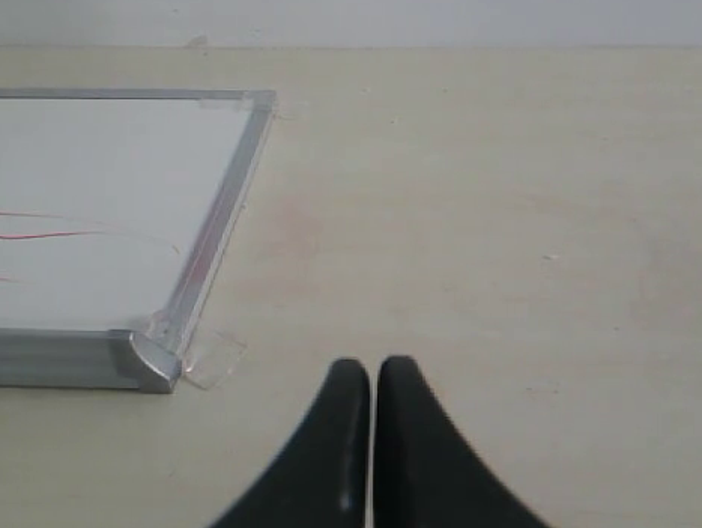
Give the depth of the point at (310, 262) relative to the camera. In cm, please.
41.3 centimetres
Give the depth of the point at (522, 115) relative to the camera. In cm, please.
52.9 centimetres
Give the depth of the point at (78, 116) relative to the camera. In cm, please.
54.0 centimetres
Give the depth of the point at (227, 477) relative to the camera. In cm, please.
30.8 centimetres
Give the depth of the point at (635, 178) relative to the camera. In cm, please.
45.5 centimetres
